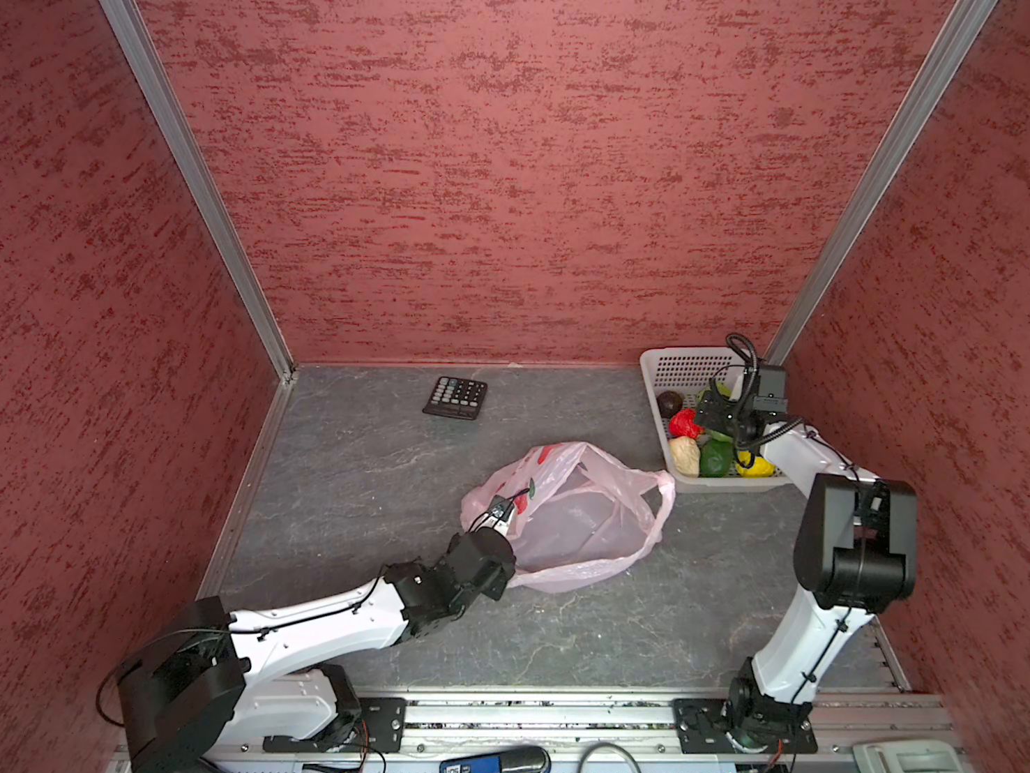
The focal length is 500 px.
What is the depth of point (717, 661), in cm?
82.0
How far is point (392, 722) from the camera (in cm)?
75.1
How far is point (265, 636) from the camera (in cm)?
45.9
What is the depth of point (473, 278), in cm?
106.7
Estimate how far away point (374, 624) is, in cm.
53.7
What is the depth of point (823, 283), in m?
1.070
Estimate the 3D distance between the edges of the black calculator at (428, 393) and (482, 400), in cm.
12.6
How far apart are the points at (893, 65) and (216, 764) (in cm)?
145.8
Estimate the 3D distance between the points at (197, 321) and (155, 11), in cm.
46.1
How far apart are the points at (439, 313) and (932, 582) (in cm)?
102.1
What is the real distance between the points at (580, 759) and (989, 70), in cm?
114.9
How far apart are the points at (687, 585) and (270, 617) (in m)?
0.701
